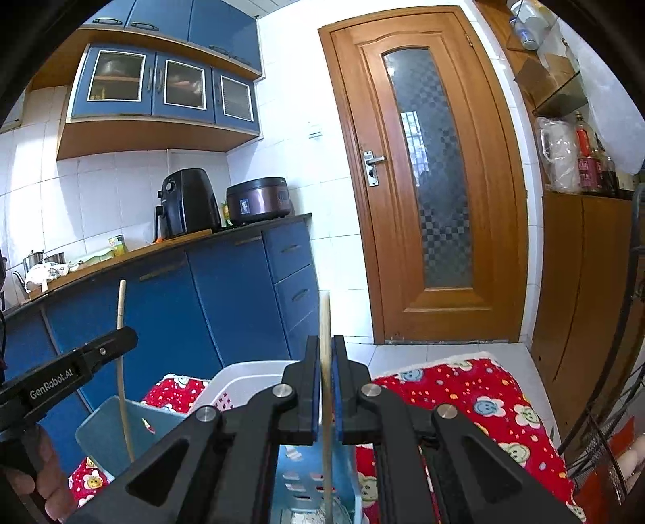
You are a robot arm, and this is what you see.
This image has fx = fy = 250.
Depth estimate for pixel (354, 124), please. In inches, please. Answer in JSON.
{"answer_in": 41.3}
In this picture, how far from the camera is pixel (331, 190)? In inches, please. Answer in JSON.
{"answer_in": 48.2}
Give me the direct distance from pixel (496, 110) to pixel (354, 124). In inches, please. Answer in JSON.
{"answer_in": 28.7}
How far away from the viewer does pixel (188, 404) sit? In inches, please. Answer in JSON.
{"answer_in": 12.1}
